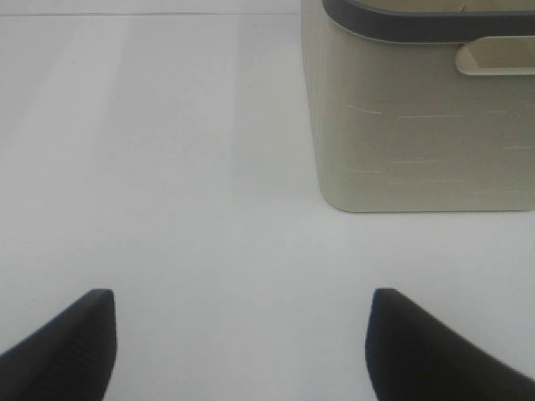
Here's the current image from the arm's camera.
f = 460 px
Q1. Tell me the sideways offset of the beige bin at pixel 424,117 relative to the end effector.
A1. 12.7 centimetres to the right, approximately.

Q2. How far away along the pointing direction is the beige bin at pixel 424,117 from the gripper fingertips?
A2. 20.5 centimetres.

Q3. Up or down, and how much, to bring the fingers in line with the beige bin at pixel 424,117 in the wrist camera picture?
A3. Shift 1.5 centimetres up to line up.

